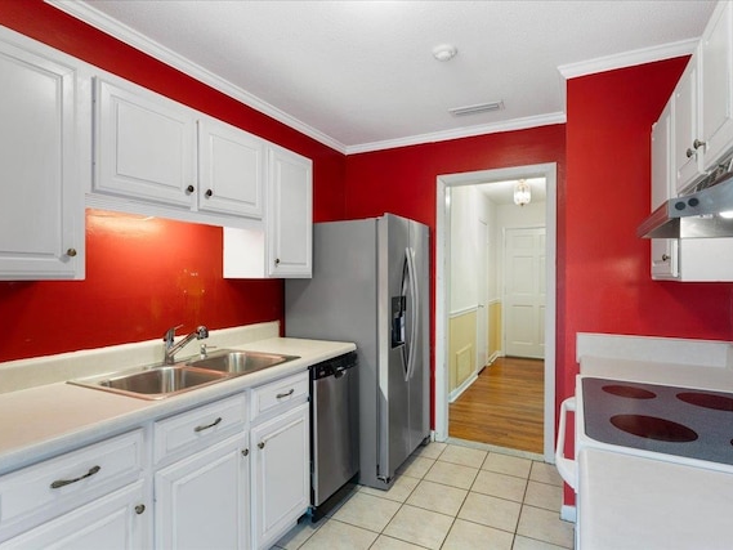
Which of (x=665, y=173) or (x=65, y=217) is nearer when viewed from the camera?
(x=65, y=217)

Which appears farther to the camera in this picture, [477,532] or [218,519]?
[477,532]

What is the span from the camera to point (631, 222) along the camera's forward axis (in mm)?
2107

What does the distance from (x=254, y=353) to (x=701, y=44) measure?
2.36 metres

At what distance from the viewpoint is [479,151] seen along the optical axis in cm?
321

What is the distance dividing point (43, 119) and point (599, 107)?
2.48 metres

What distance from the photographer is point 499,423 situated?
3742mm

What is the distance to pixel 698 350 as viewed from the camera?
196 centimetres

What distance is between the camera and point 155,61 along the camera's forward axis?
2.11 metres

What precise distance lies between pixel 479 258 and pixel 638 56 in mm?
3574

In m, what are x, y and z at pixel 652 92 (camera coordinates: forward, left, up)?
(2.07, -1.46, 0.93)

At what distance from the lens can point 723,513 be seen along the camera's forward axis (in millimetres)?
767

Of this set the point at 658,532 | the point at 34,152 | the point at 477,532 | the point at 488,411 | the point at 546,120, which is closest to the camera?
the point at 658,532

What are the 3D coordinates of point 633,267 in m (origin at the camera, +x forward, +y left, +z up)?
(2.10, -1.37, 0.04)

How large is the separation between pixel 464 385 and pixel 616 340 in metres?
2.81

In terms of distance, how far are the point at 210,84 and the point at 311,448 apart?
2.15 m

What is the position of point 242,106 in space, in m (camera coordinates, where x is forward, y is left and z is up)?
(2.66, 0.79, 1.08)

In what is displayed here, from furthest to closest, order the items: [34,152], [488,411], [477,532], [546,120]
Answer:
1. [488,411]
2. [546,120]
3. [477,532]
4. [34,152]

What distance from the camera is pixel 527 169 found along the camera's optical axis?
303cm

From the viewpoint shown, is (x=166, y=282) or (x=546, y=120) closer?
(x=166, y=282)

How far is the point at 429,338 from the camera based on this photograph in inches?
132

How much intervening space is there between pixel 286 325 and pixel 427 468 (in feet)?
4.70

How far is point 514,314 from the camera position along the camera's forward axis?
6.59 metres
